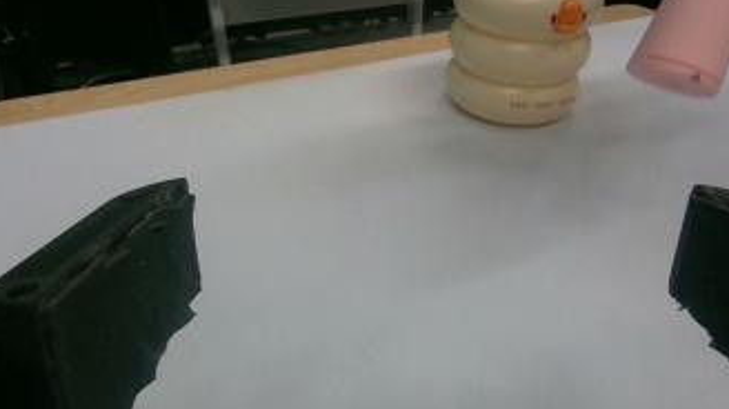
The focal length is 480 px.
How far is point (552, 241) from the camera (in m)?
0.256
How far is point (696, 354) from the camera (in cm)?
20.2
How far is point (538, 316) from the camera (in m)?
0.216
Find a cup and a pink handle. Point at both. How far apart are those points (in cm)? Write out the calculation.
Cup: at (527, 1), depth ≈ 29.8 cm
Pink handle: at (681, 56), depth ≈ 18.3 cm
Gap across the image ≈ 6.9 cm
Depth gap = 29.8 − 18.3 = 11.5 cm
Total distance = √(gap across the image² + depth gap²) = √(6.9² + 11.5²) = 13.4 cm
